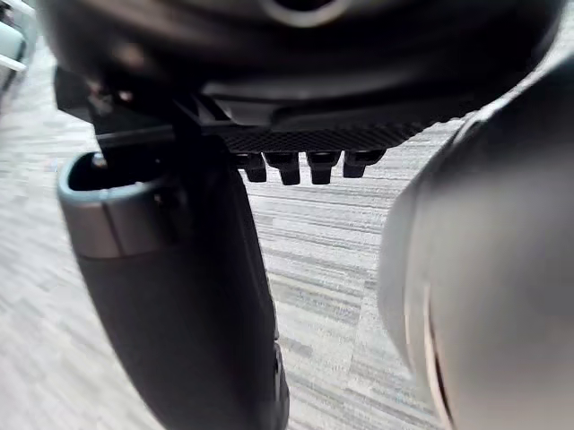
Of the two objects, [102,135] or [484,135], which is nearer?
[102,135]

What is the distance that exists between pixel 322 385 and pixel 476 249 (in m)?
0.599

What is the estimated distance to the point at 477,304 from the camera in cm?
8.6

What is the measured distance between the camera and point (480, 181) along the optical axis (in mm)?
85

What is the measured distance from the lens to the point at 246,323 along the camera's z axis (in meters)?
0.060

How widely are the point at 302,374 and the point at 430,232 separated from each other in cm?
60.1

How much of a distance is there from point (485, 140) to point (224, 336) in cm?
9.4

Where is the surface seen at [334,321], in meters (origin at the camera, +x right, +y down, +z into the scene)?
(0.091, 0.221, 0.586)

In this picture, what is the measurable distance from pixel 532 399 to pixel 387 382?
0.531 m

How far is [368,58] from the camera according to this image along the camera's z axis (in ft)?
0.142

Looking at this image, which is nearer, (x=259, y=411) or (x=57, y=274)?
(x=259, y=411)

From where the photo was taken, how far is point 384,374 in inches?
20.81

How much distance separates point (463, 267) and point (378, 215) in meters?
0.514

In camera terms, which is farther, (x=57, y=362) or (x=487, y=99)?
(x=57, y=362)

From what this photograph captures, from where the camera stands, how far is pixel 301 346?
1.992ft

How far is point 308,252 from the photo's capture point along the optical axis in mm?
640

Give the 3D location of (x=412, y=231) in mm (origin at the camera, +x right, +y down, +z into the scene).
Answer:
(48, 5, 108)

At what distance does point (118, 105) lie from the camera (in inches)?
1.83

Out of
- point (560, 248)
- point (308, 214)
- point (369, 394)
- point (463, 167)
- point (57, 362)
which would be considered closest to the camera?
point (560, 248)

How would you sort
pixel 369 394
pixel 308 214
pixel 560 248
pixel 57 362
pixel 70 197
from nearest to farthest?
pixel 70 197
pixel 560 248
pixel 369 394
pixel 308 214
pixel 57 362

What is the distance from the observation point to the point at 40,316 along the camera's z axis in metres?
0.981

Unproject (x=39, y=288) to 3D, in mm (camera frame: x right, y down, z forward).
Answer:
(-949, 257, 1001)

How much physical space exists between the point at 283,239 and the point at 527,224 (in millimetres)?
608
